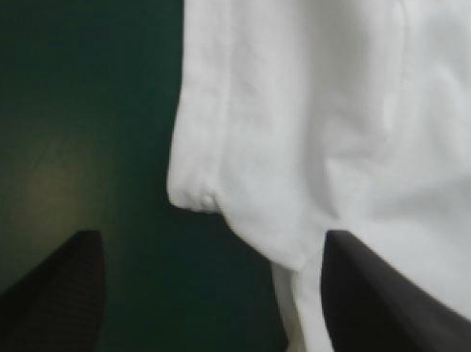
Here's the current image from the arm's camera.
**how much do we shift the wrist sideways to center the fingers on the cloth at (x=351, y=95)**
6.1 cm right.

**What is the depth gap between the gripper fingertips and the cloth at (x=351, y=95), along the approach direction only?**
10.2 cm.

